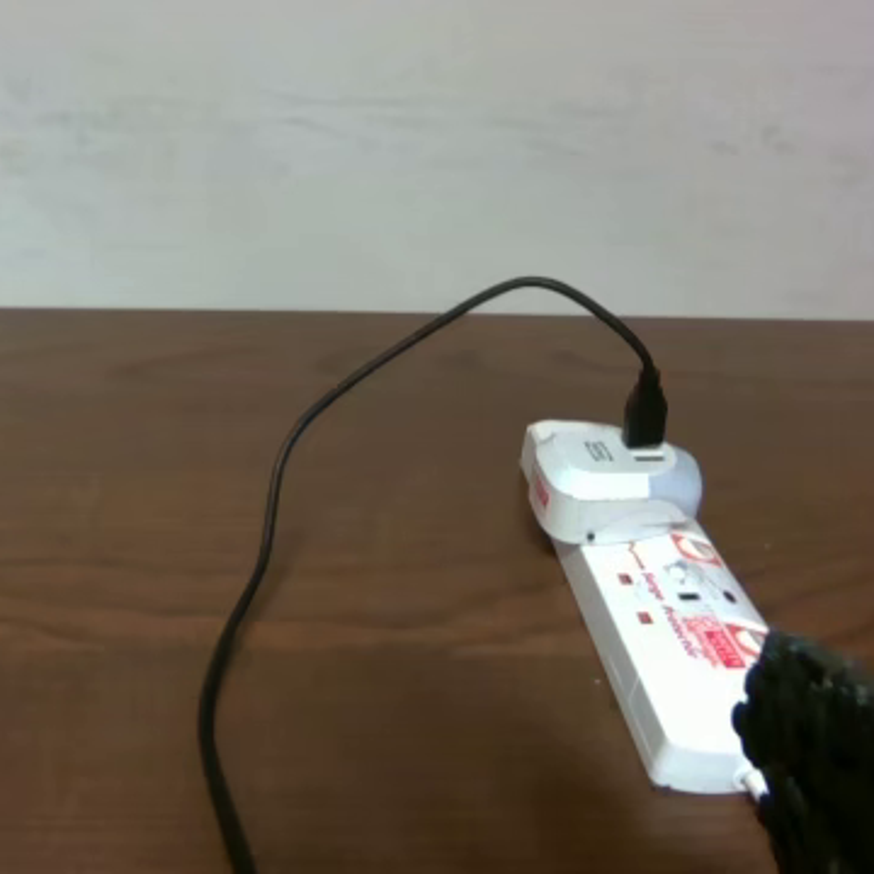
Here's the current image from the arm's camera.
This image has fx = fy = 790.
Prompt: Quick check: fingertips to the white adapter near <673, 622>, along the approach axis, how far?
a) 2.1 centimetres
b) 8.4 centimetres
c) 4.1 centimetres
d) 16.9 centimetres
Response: d

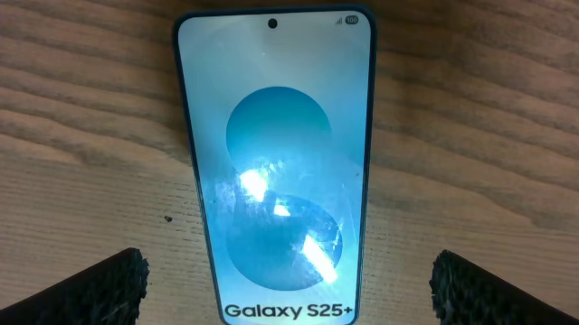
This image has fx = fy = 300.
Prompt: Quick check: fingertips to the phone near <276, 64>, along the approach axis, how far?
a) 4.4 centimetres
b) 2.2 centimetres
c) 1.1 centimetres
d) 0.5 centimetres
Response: a

